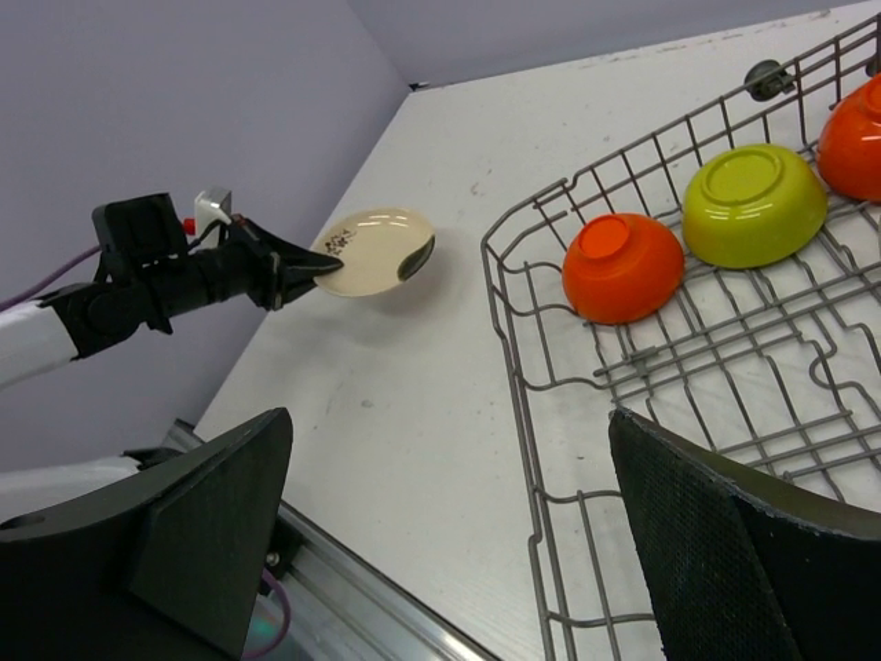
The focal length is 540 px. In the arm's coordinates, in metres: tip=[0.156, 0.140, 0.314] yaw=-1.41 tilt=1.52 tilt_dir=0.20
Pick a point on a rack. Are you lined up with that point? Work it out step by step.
Rack: pixel (757, 364)
Going straight down, the gripper lands at: (699, 595)
Offset right in the picture ≈ 0.083 m
Offset up in the picture ≈ 0.154 m
Picture right, in the arm's axes = (cos(yaw), sin(yaw)) = (cos(-1.41), sin(-1.41)) = (0.160, -0.987)
Picture up, in the arm's axes = (-sin(yaw), cos(yaw)) = (0.987, 0.160)
Move = offset right * picture right + offset up * picture up = 0.083 * (0.160, -0.987) + 0.154 * (0.987, 0.160) = (0.165, -0.057) m
Goal = tip + move = (0.156, 0.140) + (0.165, -0.057) = (0.321, 0.083) m
Distance to move = sqrt(0.165^2 + (-0.057)^2) = 0.175 m
Lined up (within 0.02 m)? 0.175 >= 0.02, so no
